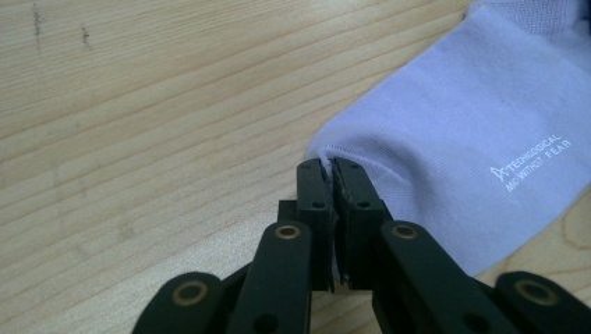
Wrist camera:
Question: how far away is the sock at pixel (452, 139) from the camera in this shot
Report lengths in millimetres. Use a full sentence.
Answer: The sock at pixel (452, 139) lies at roughly 106 millimetres from the camera.

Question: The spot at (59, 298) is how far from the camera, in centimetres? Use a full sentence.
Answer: The estimated depth of the spot at (59, 298) from the camera is 10.2 centimetres.

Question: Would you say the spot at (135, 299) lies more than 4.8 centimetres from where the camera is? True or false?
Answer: true

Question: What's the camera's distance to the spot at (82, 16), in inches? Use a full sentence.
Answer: The spot at (82, 16) appears at a camera distance of 5.9 inches.

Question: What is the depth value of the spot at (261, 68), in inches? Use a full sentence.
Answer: From the lens, the spot at (261, 68) is about 5.5 inches away.

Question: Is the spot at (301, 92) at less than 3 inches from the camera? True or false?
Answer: false

